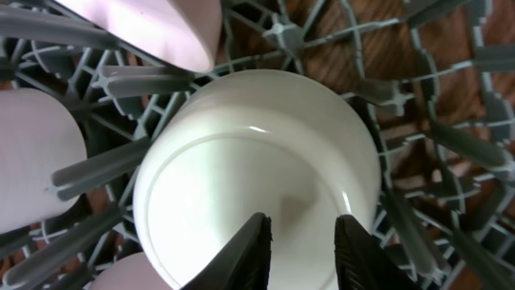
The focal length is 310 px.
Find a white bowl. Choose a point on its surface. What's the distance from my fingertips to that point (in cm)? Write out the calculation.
Where the fingertips would meet: at (300, 231), depth ≈ 9.5 cm
White bowl: at (43, 147), depth ≈ 14.8 cm
Ahead = object depth - fingertip depth = 14.8 - 9.5 = 5.3 cm
Right of the fingertips ≈ -12.5 cm
Down from the fingertips ≈ -2.0 cm
Distance = √(ahead² + right² + down²) = √(5.3² + (-12.5)² + (-2.0)²) = 13.7 cm
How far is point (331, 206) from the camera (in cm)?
11.6
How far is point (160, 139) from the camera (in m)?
0.124
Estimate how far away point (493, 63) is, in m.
0.170
